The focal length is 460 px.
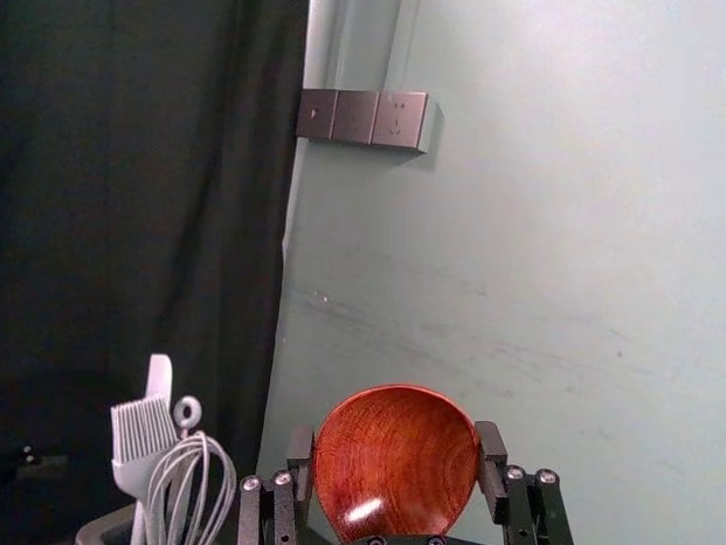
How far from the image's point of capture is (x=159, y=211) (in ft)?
2.663

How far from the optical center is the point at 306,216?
92.6 cm

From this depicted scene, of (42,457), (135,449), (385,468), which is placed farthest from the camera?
(42,457)

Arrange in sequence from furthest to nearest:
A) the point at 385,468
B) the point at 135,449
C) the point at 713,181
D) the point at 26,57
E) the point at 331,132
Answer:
1. the point at 331,132
2. the point at 26,57
3. the point at 713,181
4. the point at 135,449
5. the point at 385,468

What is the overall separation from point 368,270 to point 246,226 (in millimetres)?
260

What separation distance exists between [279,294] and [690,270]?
69.8 cm

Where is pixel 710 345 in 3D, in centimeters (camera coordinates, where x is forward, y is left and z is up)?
(56.5, -43.0, -9.1)

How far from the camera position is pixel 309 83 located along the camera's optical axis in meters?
0.874

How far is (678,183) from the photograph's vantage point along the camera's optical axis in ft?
1.887

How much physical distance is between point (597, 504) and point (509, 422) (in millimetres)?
157

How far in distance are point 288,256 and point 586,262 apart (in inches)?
22.25

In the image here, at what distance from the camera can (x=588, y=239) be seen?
63.8 centimetres

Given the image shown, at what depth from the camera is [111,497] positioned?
56.0cm

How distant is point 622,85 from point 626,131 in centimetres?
6.0

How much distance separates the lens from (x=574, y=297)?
652mm

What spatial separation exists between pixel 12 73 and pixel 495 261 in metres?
0.744

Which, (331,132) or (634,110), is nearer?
(634,110)

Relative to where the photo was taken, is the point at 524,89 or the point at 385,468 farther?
the point at 524,89

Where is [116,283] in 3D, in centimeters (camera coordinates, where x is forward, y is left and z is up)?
(80.4, 43.3, -1.9)

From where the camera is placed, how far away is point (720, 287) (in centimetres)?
55.7

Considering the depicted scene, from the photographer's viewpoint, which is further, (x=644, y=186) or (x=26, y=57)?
(x=26, y=57)

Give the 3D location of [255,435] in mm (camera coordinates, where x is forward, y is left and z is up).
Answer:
(1000, 234, -355)

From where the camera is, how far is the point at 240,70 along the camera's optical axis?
0.825m
